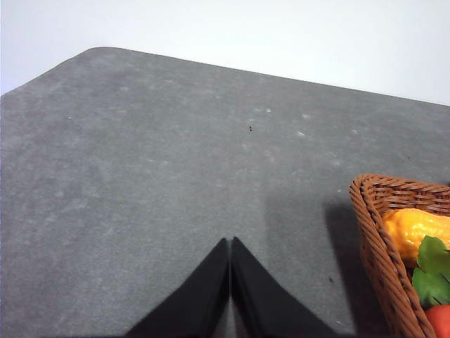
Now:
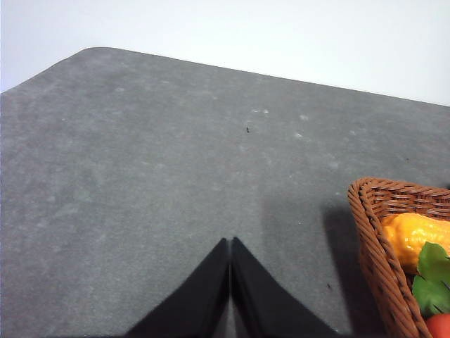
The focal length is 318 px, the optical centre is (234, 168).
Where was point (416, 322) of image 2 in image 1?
[415, 311]
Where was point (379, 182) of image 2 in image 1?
[380, 178]
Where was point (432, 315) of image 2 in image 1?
[432, 306]
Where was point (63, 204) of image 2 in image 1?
[71, 199]
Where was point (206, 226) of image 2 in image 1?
[210, 221]
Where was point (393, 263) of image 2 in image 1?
[393, 256]
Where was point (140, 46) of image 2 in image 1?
[144, 46]
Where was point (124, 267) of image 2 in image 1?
[131, 260]
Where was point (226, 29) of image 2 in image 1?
[228, 30]
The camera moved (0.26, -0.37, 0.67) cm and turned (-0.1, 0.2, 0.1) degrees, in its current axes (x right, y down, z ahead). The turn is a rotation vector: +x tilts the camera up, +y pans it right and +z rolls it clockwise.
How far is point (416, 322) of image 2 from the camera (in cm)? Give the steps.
Match in image 1: (415, 311)
Lens distortion: small
Corrected for the turn = (415, 311) rotated by (0.1, -0.2, -0.1) degrees = (414, 310)
Shift in y = 310 − 322 = -12 px
Pixels from centre = 310 − 168 = 142 px
Depth = (focal length × move down − pixels from centre × move ahead) / shift = (318 × (-0.37) − 142 × 0.67) / (-12) = (-117.66 − 95.14) / (-12) = -212.8 / (-12) = 17.7 cm
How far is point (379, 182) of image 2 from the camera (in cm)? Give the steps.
Match in image 1: (380, 178)
Lens distortion: small
Corrected for the turn = (380, 178) rotated by (0.1, -0.2, -0.1) degrees = (379, 177)
Shift in y = 177 − 182 = -5 px, too small to triangulate
Depth by eye ≈ 28.9 cm
